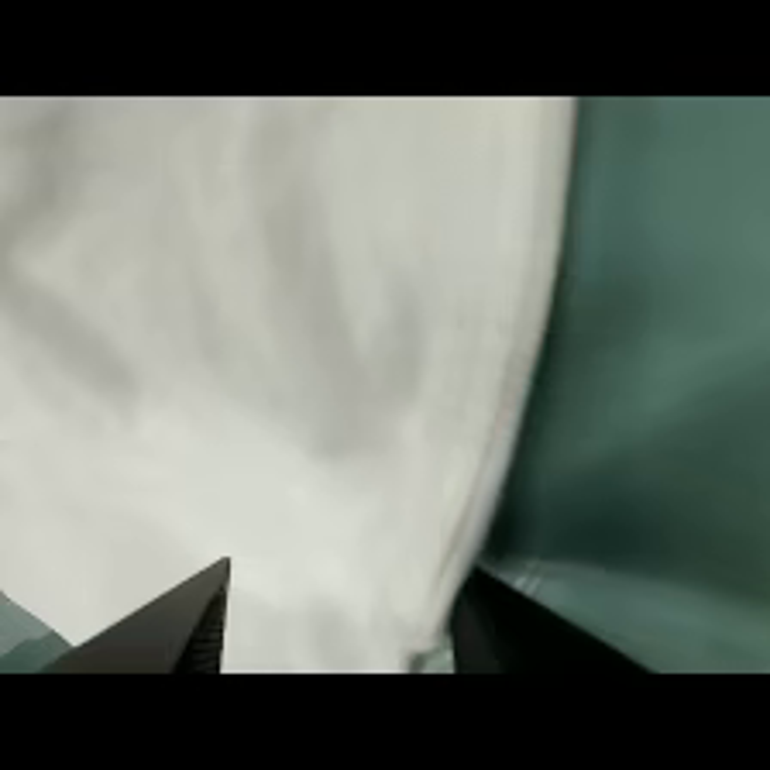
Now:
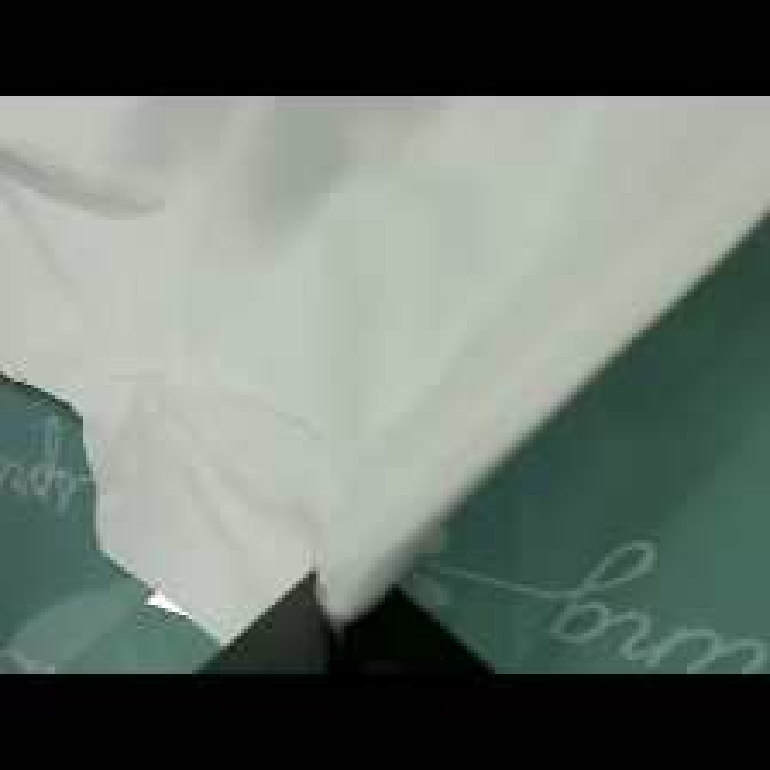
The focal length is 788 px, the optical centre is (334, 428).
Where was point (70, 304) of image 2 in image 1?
out of view
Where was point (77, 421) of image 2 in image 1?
out of view
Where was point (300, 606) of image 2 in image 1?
on the gripper
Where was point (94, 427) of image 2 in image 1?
out of view
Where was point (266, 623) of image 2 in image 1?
on the gripper
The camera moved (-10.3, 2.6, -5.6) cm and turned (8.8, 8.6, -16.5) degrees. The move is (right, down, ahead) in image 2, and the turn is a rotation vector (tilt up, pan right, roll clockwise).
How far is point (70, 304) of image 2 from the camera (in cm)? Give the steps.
In image 1: out of view, so can't triangulate
Depth by eye ≈ 32.9 cm
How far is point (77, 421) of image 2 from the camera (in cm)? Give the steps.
In image 1: out of view, so can't triangulate
Depth by eye ≈ 34.4 cm
